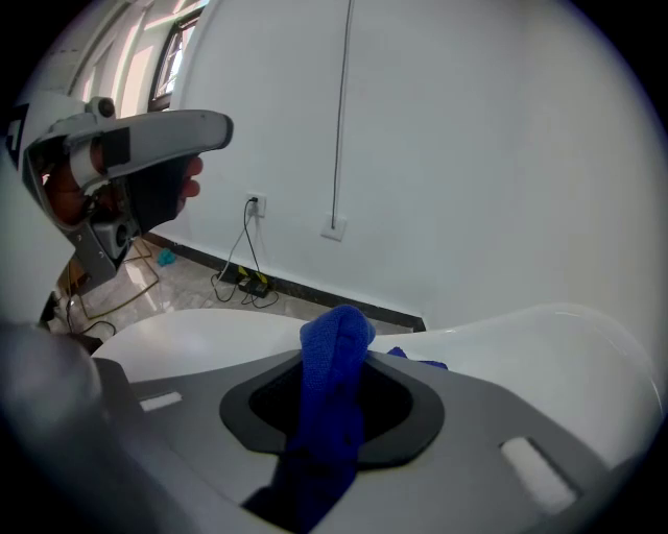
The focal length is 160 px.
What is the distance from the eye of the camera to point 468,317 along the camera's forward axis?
0.678 metres

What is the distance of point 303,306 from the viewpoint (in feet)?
2.525

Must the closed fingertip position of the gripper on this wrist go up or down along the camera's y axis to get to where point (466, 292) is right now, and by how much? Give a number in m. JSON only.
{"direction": "down", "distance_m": 0.078}

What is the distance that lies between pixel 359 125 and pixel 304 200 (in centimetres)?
33.6

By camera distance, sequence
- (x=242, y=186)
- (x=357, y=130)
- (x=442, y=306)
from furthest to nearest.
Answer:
(x=442, y=306), (x=242, y=186), (x=357, y=130)

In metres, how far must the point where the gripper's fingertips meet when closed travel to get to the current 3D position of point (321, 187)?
0.564

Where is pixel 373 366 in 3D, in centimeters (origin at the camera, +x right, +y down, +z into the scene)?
(2.0, 5.2, 7.3)

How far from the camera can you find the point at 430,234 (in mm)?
570

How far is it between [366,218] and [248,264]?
617mm

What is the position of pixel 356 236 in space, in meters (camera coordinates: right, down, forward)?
(0.088, -0.125, 0.626)

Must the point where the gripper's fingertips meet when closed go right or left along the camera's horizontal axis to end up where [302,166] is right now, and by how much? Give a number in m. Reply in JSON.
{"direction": "left", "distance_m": 0.112}

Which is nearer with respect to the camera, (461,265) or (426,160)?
(426,160)

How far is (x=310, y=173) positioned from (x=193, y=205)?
2.223 feet

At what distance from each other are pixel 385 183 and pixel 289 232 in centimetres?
43.1

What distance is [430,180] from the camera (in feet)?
1.557

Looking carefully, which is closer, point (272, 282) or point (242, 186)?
point (242, 186)

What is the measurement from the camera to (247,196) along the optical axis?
0.602 metres

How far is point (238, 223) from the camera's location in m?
0.669

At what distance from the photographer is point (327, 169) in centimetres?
51.3

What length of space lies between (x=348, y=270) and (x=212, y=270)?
2.527ft

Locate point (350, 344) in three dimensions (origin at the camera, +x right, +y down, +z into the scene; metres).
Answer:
(0.009, 0.043, 0.081)

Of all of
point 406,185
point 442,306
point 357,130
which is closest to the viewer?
point 357,130

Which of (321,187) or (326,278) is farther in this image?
(326,278)

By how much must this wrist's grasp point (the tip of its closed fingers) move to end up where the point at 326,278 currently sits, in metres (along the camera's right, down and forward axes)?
(-0.033, 0.004, 0.644)

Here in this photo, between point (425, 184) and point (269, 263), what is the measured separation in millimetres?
758

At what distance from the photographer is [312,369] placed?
73mm

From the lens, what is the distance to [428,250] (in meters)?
0.605
